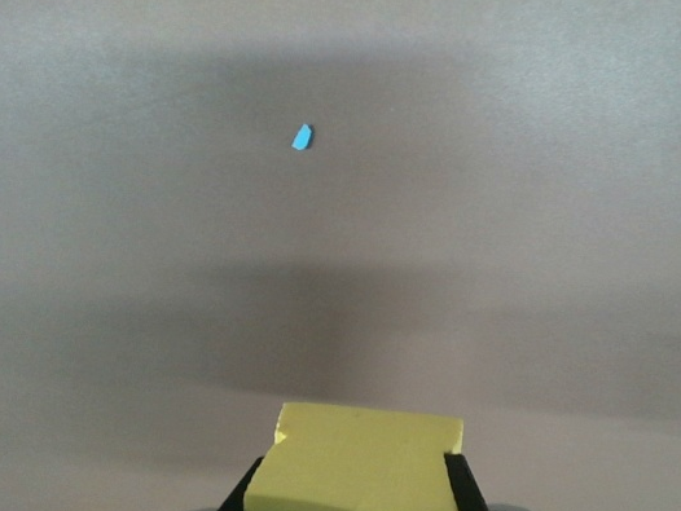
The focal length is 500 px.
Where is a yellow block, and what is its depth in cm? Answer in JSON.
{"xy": [352, 510], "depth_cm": 12.2}
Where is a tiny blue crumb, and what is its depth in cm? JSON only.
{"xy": [303, 140], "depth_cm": 24.3}
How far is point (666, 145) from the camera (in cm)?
23.2
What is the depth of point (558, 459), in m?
0.30
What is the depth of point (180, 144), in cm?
25.0
